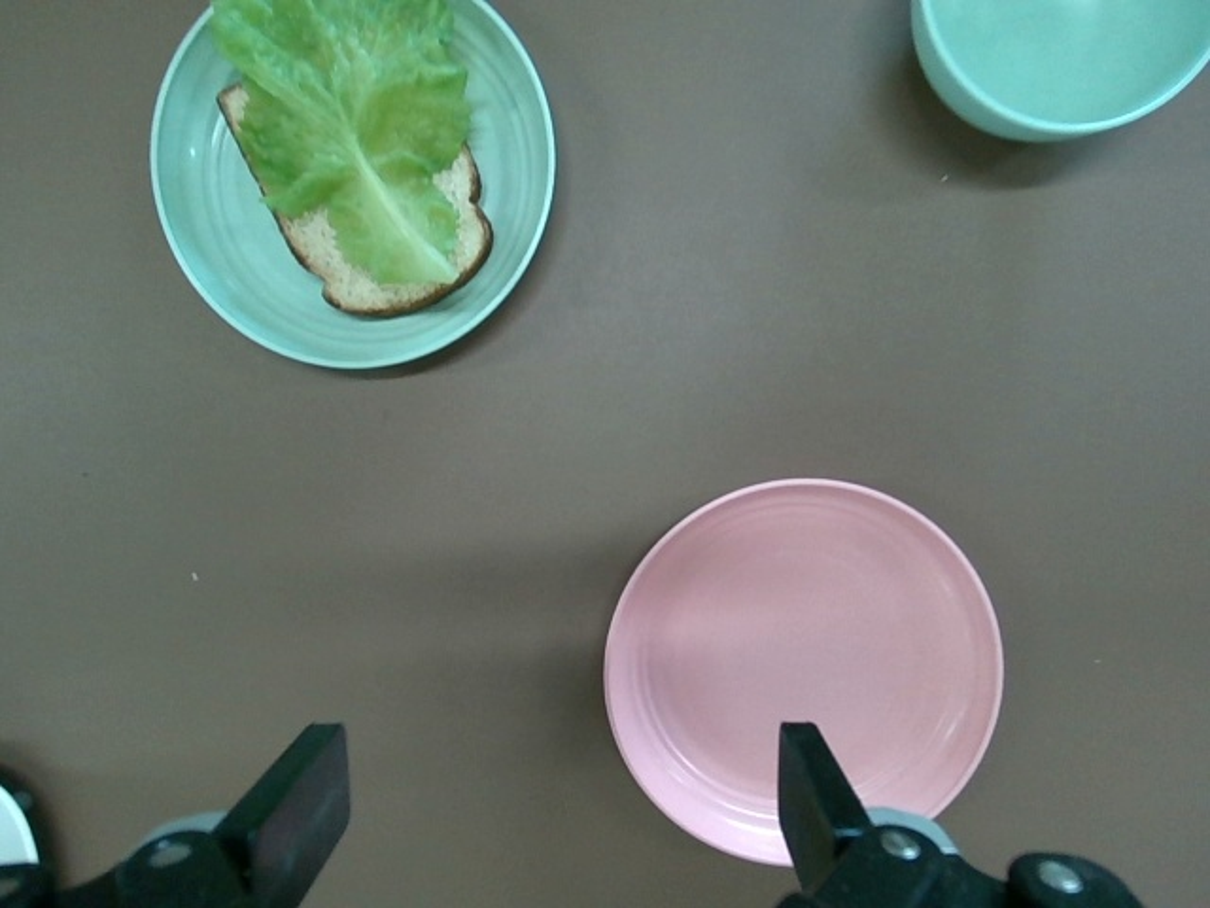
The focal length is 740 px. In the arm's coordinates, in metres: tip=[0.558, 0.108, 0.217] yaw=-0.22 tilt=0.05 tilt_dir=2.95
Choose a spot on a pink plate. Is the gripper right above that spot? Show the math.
Pink plate: at (804, 600)
Going straight down, the gripper lands at: (611, 541)
Error right in the image ~ 0.102 m
Error up in the image ~ -0.033 m
Image right, in the arm's axes = (cos(yaw), sin(yaw)) = (cos(-0.22), sin(-0.22)) = (0.976, -0.218)
Image up, in the arm's axes = (-sin(yaw), cos(yaw)) = (0.218, 0.976)
Move = error right * image right + error up * image up = 0.102 * (0.976, -0.218) + (-0.033) * (0.218, 0.976) = (0.092, -0.054) m
Target = tip + move = (0.558, 0.108) + (0.092, -0.054) = (0.650, 0.054) m
Length of the move = sqrt(0.092**2 + (-0.054)**2) = 0.107 m
Lined up (within 0.02 m)? 0.107 >= 0.02, so no
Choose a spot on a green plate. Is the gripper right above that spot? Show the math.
Green plate: at (229, 246)
Going straight down, the gripper lands at: (611, 541)
Error right in the image ~ -0.194 m
Error up in the image ~ 0.156 m
Image right, in the arm's axes = (cos(yaw), sin(yaw)) = (cos(-0.22), sin(-0.22)) = (0.976, -0.218)
Image up, in the arm's axes = (-sin(yaw), cos(yaw)) = (0.218, 0.976)
Move = error right * image right + error up * image up = -0.194 * (0.976, -0.218) + 0.156 * (0.218, 0.976) = (-0.155, 0.195) m
Target = tip + move = (0.558, 0.108) + (-0.155, 0.195) = (0.403, 0.303) m
Length of the move = sqrt((-0.155)**2 + 0.195**2) = 0.249 m
Lined up (within 0.02 m)? 0.249 >= 0.02, so no
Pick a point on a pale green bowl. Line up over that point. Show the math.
Pale green bowl: at (1035, 70)
Going straight down, the gripper lands at: (611, 541)
Error right in the image ~ 0.210 m
Error up in the image ~ 0.230 m
Image right, in the arm's axes = (cos(yaw), sin(yaw)) = (cos(-0.22), sin(-0.22)) = (0.976, -0.218)
Image up, in the arm's axes = (-sin(yaw), cos(yaw)) = (0.218, 0.976)
Move = error right * image right + error up * image up = 0.210 * (0.976, -0.218) + 0.230 * (0.218, 0.976) = (0.255, 0.179) m
Target = tip + move = (0.558, 0.108) + (0.255, 0.179) = (0.813, 0.287) m
Length of the move = sqrt(0.255**2 + 0.179**2) = 0.312 m
Lined up before the move (within 0.02 m)? 0.312 >= 0.02, so no
